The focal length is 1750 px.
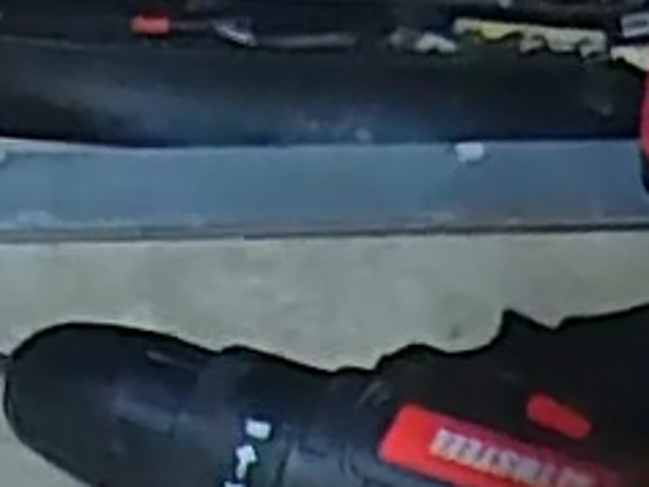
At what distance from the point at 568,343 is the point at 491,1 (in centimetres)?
18.8

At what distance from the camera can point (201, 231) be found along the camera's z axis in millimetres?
492

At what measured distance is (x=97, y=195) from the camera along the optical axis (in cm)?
50.2

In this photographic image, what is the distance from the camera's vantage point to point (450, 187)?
513mm

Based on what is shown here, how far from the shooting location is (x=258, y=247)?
49.2cm

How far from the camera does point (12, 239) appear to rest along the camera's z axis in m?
0.488

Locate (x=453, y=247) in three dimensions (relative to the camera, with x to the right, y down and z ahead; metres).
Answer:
(0.037, 0.001, 0.496)

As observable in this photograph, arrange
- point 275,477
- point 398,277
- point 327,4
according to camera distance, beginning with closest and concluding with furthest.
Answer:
point 275,477
point 398,277
point 327,4

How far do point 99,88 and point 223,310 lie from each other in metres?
0.083

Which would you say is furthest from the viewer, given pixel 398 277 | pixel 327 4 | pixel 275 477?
pixel 327 4

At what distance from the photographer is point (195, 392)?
0.375 meters

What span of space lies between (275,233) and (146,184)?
0.135 feet

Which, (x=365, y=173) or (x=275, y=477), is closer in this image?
(x=275, y=477)

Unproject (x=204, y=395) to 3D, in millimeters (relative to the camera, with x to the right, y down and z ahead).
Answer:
(-26, 33, 375)

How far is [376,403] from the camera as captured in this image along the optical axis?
0.370m

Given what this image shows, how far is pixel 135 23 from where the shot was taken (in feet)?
1.839

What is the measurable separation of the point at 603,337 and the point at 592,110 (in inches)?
5.04

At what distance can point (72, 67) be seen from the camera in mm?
508

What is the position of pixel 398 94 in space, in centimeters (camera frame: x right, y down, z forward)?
(2.1, -4.3, 50.8)

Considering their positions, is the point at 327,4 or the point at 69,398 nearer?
the point at 69,398

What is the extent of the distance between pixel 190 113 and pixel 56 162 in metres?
0.042
